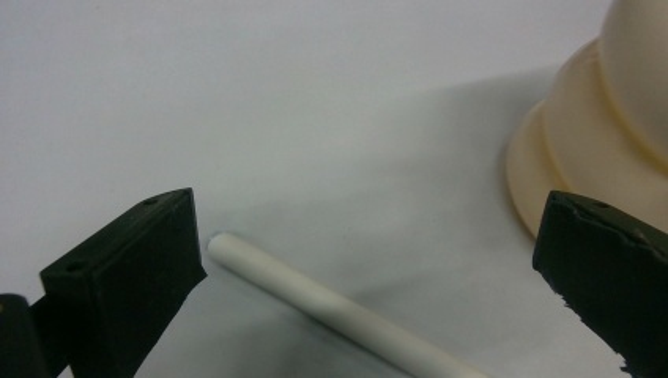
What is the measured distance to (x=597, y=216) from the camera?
7.4cm

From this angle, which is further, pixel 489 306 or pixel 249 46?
pixel 249 46

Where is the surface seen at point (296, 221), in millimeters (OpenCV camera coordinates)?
(-17, 15, 159)

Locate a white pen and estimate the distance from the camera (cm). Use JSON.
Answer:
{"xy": [339, 309], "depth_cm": 13.8}

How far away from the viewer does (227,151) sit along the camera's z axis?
176 mm

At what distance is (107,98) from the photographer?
0.193 m

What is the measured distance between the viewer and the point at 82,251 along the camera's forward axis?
0.061 meters

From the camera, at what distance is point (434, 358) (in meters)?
0.132

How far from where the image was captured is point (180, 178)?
169 millimetres

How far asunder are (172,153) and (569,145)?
0.175 metres

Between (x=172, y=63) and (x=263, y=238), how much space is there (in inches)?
5.08

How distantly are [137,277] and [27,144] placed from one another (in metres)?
0.171

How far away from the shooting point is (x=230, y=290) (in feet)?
0.472

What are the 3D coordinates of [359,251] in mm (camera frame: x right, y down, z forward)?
(11, 27, 152)

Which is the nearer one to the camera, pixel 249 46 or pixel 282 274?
pixel 282 274

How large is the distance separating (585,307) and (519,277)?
7.6cm

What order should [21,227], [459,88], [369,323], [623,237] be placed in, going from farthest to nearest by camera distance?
[459,88]
[21,227]
[369,323]
[623,237]

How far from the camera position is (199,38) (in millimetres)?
216
